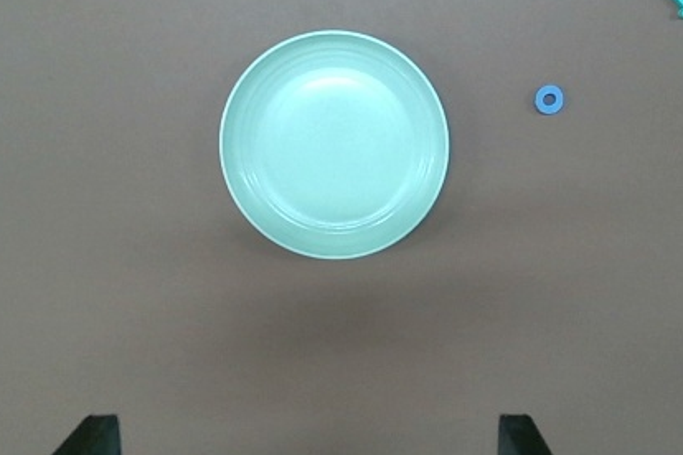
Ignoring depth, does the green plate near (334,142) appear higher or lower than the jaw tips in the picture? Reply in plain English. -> In the picture, the green plate near (334,142) appears higher than the jaw tips.
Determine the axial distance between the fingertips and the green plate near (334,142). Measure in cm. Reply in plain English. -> The green plate is 41.4 centimeters ahead.
